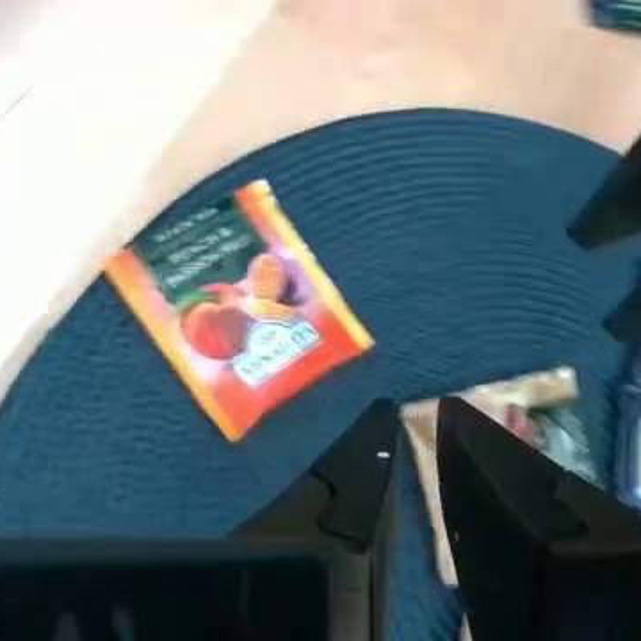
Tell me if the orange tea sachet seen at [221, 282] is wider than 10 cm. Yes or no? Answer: No.
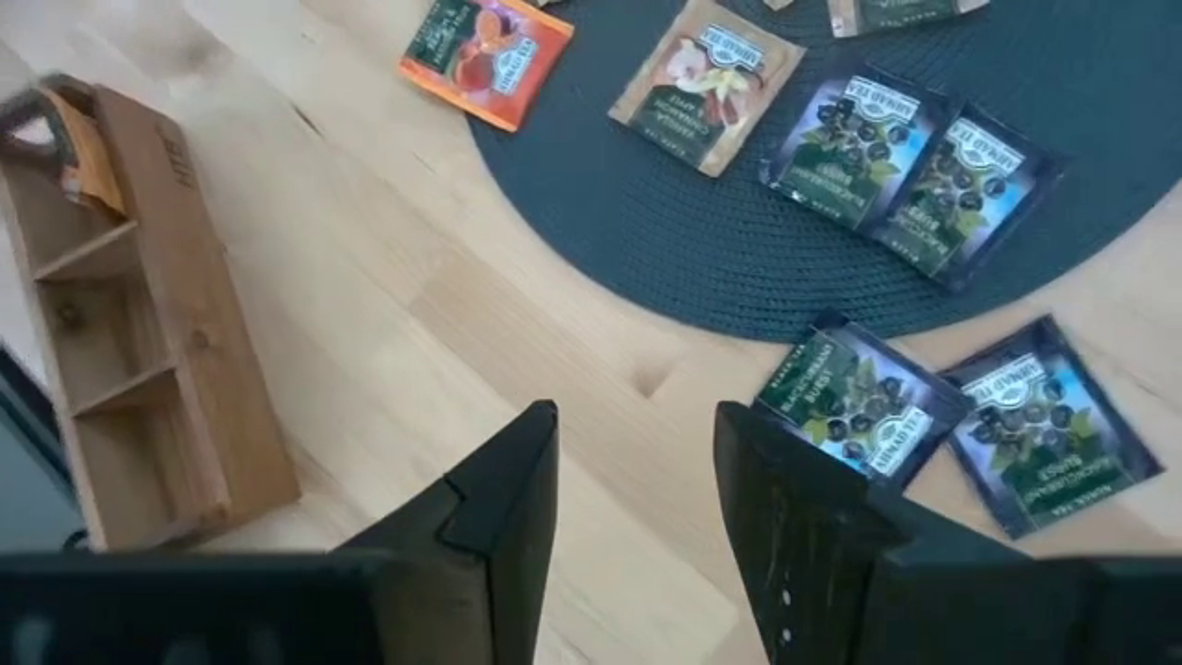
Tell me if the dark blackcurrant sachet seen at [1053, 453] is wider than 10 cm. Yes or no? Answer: No.
